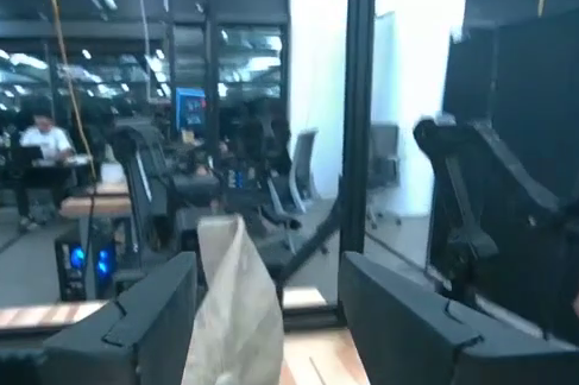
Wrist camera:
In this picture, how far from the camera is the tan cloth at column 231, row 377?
around 8.8 inches
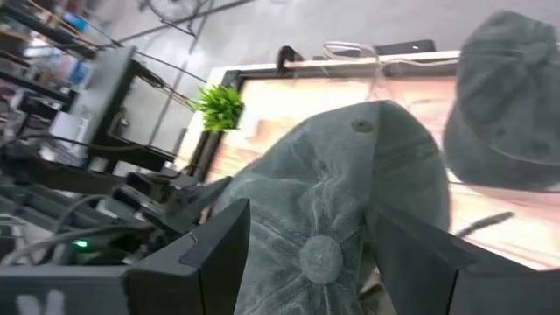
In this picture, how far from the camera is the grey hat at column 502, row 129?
around 10.2 inches
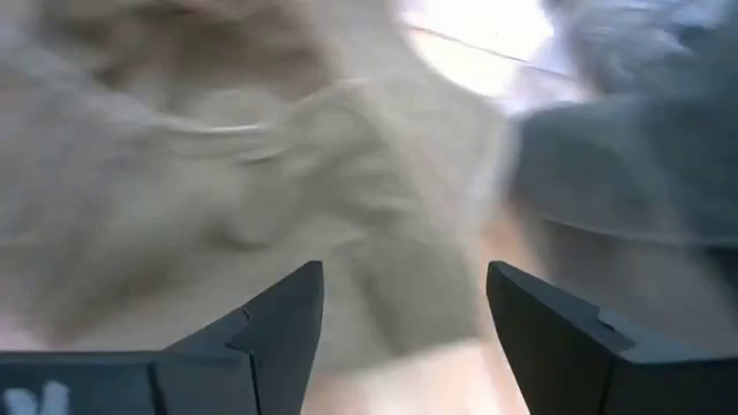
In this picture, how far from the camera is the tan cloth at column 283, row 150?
around 7.1 inches
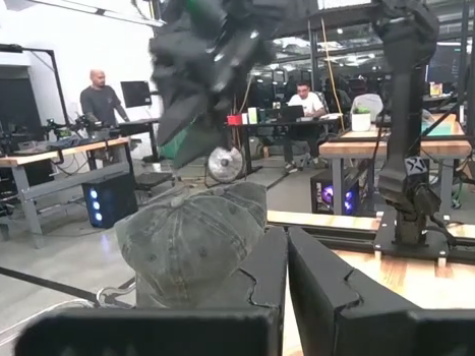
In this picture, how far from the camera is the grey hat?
around 14.7 inches
